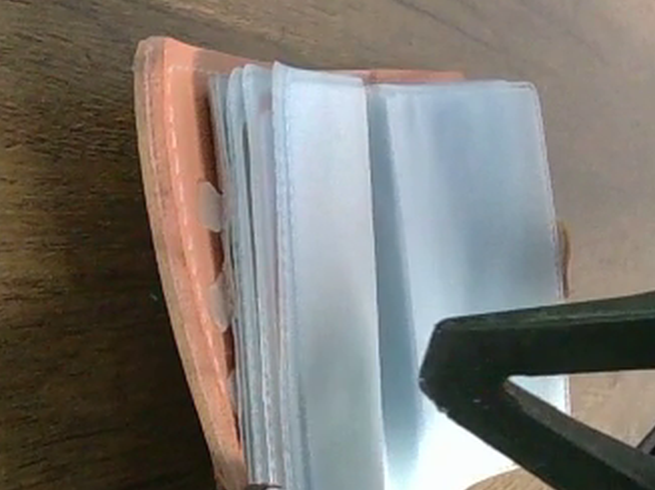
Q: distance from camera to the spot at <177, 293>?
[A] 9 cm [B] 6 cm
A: [A]
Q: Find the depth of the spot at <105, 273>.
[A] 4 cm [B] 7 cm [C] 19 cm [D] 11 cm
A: [D]
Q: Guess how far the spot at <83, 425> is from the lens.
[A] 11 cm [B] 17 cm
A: [A]
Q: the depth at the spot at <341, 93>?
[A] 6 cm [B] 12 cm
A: [B]
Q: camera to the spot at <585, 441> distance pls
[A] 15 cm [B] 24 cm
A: [A]
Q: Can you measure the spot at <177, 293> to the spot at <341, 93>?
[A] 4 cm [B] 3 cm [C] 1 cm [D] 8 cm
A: [A]
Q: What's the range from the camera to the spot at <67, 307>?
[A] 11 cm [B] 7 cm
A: [A]
